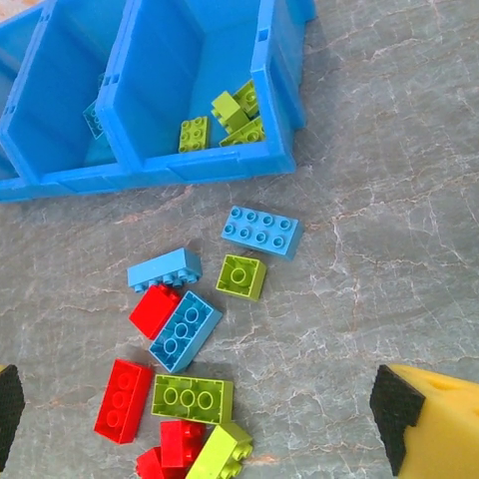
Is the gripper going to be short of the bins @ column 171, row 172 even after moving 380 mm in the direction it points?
no
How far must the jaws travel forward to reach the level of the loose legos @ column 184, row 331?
20.3 cm
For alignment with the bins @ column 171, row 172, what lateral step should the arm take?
left by 2.3 cm
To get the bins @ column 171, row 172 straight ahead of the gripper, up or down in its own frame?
down
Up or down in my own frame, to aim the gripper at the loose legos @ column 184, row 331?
down
